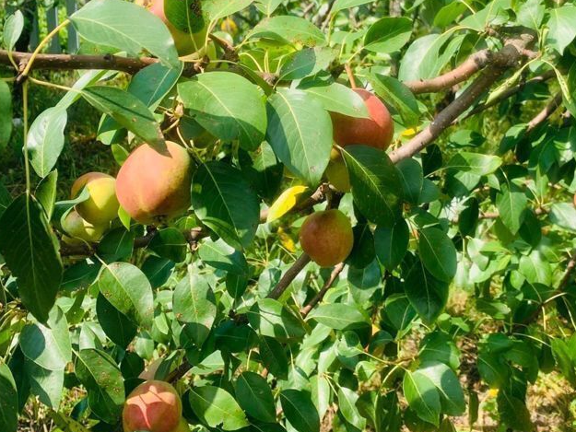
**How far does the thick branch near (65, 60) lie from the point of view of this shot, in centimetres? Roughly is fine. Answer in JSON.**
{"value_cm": 56}

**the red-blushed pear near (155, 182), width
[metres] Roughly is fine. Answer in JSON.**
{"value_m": 0.06}

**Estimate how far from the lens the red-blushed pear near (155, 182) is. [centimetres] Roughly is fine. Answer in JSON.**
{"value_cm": 64}

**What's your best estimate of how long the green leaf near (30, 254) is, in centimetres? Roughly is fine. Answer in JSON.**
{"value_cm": 8}

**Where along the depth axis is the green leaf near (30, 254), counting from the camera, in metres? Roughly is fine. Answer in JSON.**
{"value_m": 0.56}

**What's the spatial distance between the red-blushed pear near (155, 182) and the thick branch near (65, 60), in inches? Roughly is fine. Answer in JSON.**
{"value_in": 5}

